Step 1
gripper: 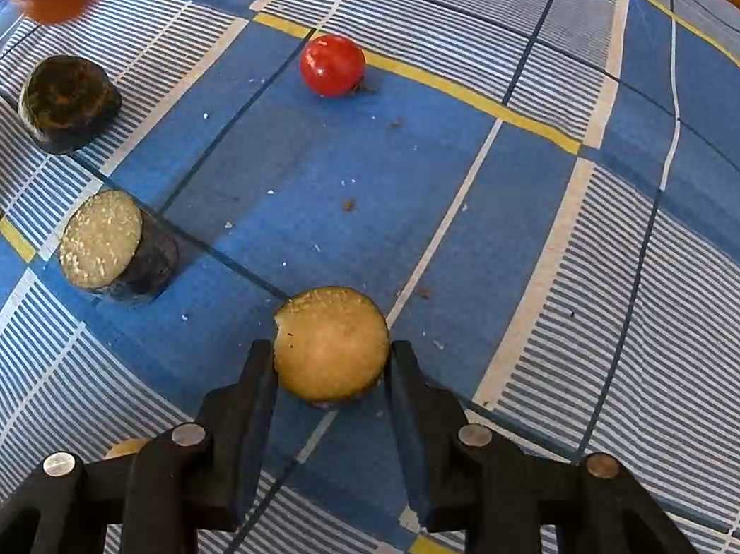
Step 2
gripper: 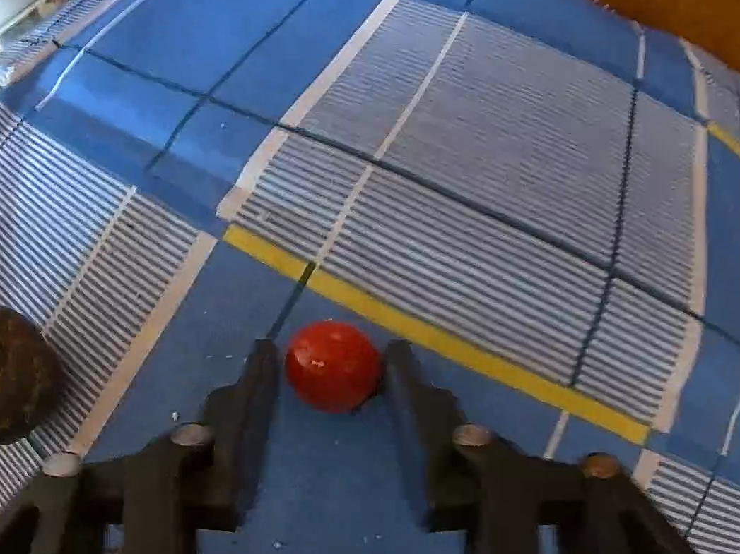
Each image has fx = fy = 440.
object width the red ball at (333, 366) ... 2.7 cm
